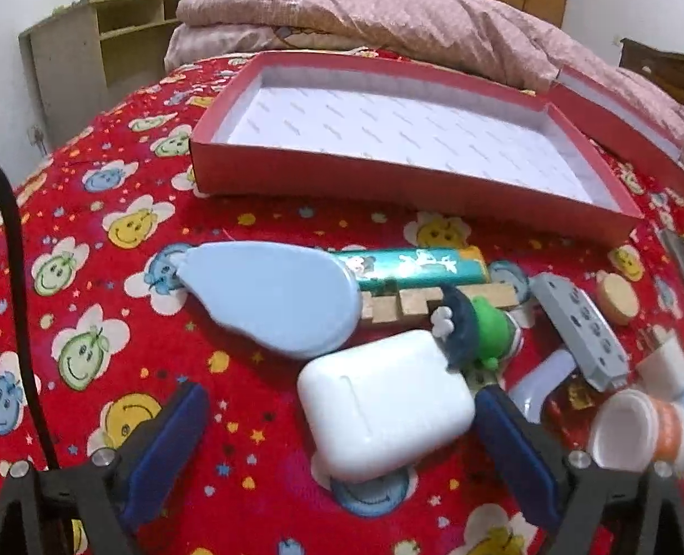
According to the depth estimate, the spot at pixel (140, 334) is 122 mm from the camera.
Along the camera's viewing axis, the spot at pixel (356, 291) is 116 mm out.
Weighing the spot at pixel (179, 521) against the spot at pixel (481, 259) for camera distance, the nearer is the spot at pixel (179, 521).
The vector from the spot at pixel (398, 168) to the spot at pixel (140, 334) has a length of 134 mm.
